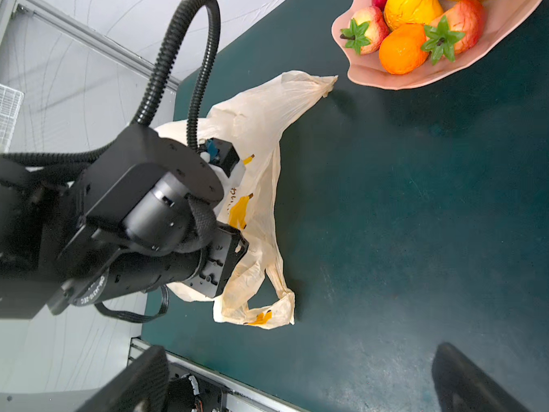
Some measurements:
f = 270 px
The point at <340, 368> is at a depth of 0.349 meters.
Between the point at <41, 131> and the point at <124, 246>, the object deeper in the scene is the point at <41, 131>.
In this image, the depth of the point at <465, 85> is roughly 0.303 meters.
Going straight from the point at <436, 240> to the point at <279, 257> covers 0.233 meters.
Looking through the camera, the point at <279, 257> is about 0.444 meters away.
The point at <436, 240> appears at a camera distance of 0.296 meters.
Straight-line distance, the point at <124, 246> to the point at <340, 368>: 0.302 meters.
